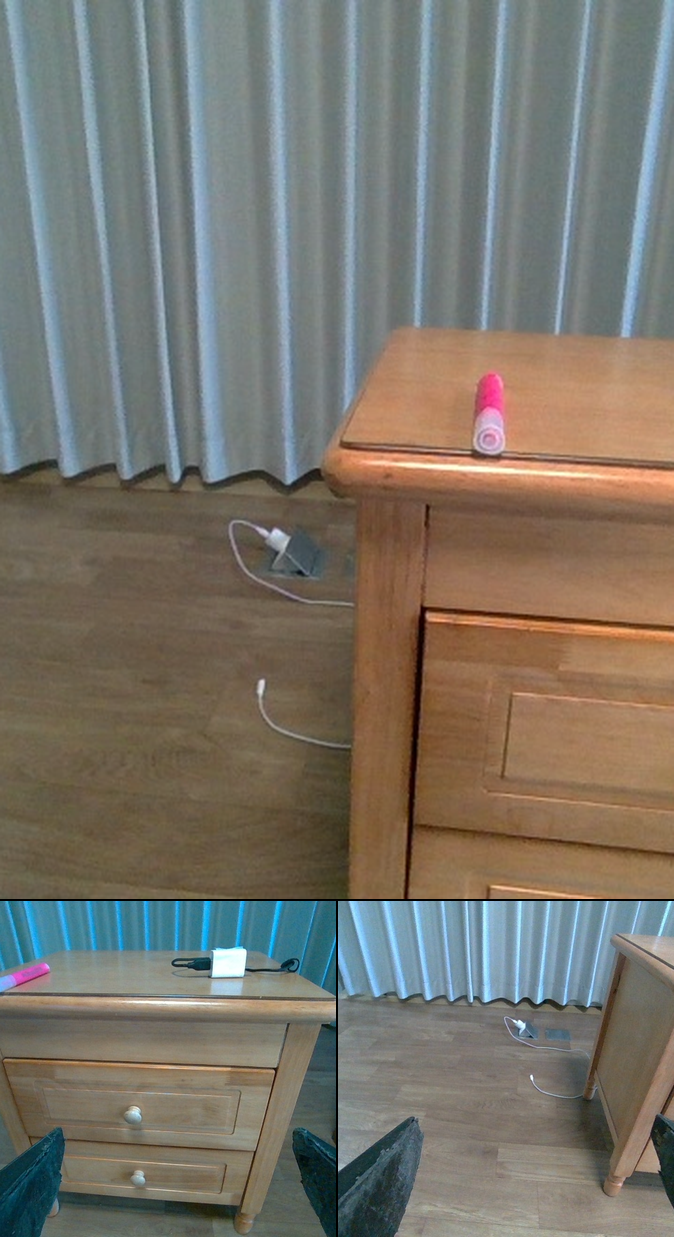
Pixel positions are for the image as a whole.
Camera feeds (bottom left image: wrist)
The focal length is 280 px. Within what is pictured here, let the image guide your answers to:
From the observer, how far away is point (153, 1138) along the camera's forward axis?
43.6 centimetres

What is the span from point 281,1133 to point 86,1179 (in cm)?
35.1

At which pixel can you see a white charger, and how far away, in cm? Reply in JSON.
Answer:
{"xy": [229, 962], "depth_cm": 38.4}

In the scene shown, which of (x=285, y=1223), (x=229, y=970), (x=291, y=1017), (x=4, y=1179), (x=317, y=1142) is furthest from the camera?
(x=285, y=1223)

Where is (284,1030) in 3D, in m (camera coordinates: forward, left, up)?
(0.333, -0.135, 0.044)

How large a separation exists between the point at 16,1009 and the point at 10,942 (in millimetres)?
1205

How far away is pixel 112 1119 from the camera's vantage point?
0.420 meters

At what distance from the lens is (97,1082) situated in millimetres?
386

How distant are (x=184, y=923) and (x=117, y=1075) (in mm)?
1080

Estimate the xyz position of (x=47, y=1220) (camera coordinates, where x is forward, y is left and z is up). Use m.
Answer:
(0.584, 0.262, -0.331)

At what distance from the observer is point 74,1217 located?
1.951 ft

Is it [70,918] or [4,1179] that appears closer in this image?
[4,1179]

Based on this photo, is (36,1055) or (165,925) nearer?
(36,1055)

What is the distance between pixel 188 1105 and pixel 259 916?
112.9cm

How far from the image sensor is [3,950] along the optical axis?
1.278 m

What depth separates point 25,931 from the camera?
123.4 centimetres

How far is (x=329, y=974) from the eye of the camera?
137.0 centimetres

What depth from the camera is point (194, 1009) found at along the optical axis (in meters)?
0.313
